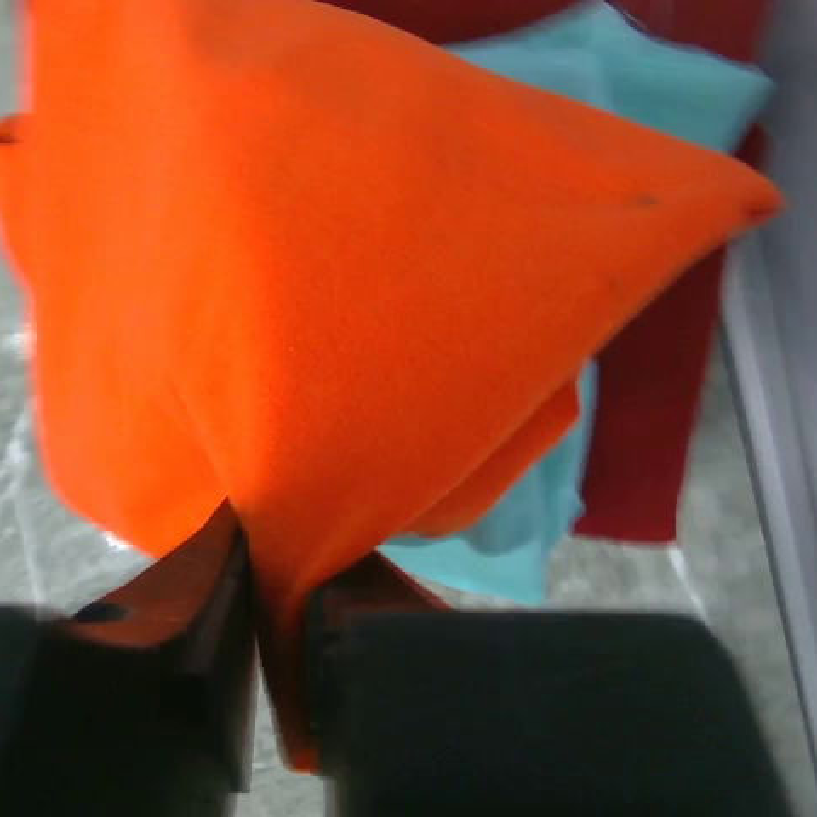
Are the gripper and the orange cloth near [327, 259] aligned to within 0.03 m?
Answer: no
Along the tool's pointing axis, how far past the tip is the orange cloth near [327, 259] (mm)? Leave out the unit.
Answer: 19
